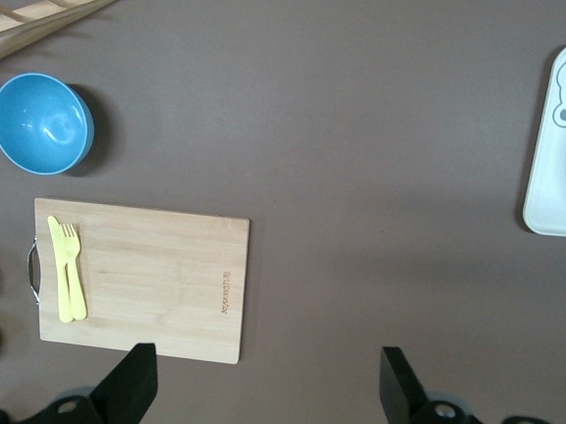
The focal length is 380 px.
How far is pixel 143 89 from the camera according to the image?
1.847 feet

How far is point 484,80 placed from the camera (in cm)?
53.0

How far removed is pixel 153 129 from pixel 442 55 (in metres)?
0.427

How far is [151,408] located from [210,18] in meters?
0.630

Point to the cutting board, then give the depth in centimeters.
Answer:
[142,279], 59.5 centimeters

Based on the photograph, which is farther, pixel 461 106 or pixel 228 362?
pixel 228 362

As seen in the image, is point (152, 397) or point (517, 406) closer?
point (152, 397)

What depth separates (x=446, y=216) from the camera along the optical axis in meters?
0.563

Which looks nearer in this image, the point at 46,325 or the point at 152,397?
the point at 152,397

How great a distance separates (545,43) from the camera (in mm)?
518

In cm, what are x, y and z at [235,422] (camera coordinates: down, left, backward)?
(36.0, 8.1, -63.7)

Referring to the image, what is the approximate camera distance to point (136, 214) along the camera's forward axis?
1.903 ft

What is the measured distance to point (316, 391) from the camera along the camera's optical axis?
618mm

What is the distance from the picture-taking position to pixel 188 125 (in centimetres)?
56.7

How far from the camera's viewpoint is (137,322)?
0.608 metres

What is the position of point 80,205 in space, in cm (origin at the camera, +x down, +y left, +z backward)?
(-0.9, 30.8, -58.4)

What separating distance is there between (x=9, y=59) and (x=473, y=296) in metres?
0.781

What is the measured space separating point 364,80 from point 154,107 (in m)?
0.305
